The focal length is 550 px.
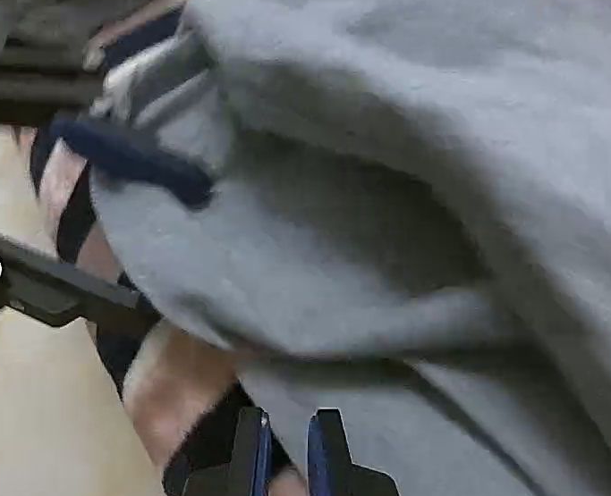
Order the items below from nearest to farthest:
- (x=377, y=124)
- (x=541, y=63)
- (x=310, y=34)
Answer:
1. (x=377, y=124)
2. (x=310, y=34)
3. (x=541, y=63)

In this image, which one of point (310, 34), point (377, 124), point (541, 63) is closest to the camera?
point (377, 124)

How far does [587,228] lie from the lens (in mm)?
100

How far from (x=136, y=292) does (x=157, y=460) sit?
0.065m

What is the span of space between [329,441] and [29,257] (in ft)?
0.326

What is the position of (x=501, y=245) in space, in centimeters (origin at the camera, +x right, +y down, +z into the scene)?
(4.1, -0.1, 11.1)

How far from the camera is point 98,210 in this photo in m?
0.176

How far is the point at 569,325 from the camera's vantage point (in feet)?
0.331

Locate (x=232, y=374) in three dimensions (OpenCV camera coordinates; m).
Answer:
(-0.022, 0.038, 0.162)

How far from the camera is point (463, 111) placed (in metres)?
0.116

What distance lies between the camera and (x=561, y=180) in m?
0.105

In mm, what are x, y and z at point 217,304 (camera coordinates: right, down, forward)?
(-23, 15, 146)

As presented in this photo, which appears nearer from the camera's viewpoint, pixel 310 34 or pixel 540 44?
pixel 310 34

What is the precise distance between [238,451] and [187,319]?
58 millimetres

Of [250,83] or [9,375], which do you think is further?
[9,375]

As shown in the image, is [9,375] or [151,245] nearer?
[151,245]

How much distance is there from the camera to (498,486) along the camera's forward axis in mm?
110

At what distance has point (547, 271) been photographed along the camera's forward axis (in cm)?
10.3

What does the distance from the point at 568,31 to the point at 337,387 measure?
0.494 ft

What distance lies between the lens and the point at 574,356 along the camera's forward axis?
0.101 meters

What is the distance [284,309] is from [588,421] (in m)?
0.080

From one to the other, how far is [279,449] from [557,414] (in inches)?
2.96

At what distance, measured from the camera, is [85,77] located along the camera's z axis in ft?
0.619
